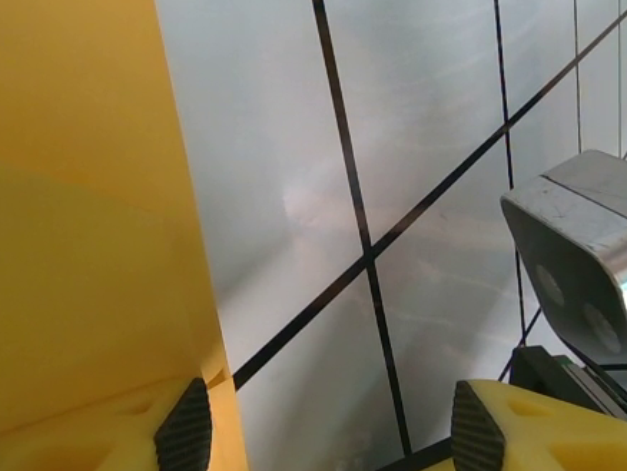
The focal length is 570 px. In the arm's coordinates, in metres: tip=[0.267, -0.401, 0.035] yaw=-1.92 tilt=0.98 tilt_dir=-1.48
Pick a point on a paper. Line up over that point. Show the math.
Paper: pixel (10, 138)
Where the gripper would land: (232, 371)
Error right in the picture ≈ -0.039 m
Error up in the picture ≈ 0.044 m
Picture right, in the arm's axes = (cos(yaw), sin(yaw)) = (cos(-1.92), sin(-1.92)) = (-0.342, -0.940)
Picture up, in the arm's axes = (-sin(yaw), cos(yaw)) = (0.940, -0.342)
Move = error right × picture right + error up × picture up = -0.039 × (-0.342, -0.940) + 0.044 × (0.940, -0.342) = (0.055, 0.022) m
Goal = tip + move = (0.267, -0.401) + (0.055, 0.022) = (0.322, -0.379) m
Length of the move = √(0.055² + 0.022²) = 0.059 m
Lined up before moving (within 0.02 m)? 0.059 ≥ 0.02, so no
